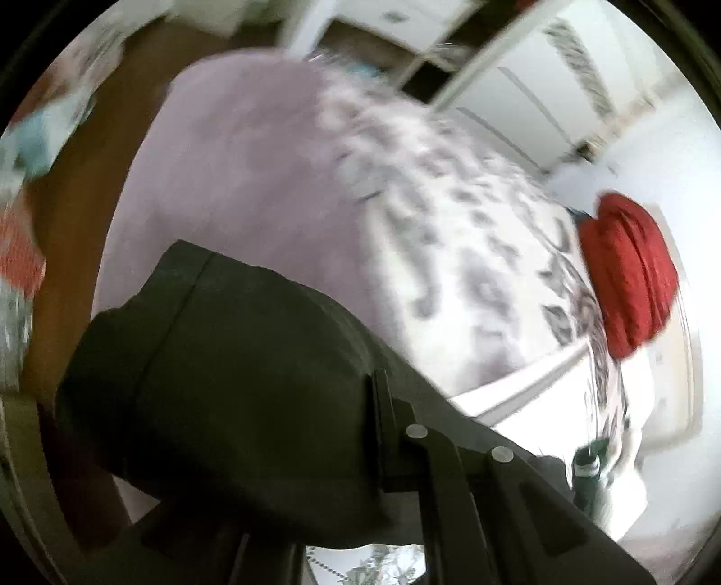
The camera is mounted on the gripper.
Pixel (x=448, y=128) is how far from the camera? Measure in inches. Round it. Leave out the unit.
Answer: 21
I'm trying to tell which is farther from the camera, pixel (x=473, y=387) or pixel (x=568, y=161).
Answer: pixel (x=568, y=161)
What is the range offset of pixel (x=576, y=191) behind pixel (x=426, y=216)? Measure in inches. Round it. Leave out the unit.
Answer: 45
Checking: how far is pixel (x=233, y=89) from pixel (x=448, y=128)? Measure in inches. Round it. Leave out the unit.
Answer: 19
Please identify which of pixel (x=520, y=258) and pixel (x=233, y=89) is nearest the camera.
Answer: pixel (x=233, y=89)
